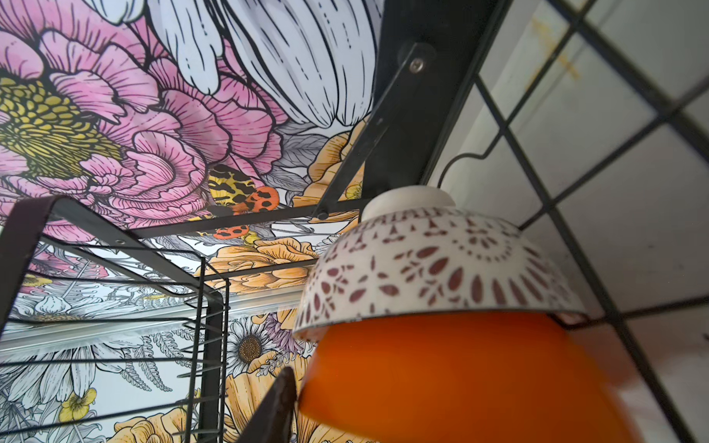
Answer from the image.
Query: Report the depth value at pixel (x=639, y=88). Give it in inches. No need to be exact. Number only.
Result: 3
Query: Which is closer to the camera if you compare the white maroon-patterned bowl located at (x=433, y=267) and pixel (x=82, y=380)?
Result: white maroon-patterned bowl located at (x=433, y=267)
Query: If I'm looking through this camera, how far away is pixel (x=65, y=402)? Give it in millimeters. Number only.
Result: 504
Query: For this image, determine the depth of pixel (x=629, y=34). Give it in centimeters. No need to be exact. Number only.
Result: 7
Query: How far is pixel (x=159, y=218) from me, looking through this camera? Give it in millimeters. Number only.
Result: 291
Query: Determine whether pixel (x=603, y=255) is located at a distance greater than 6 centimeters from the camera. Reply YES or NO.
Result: YES.
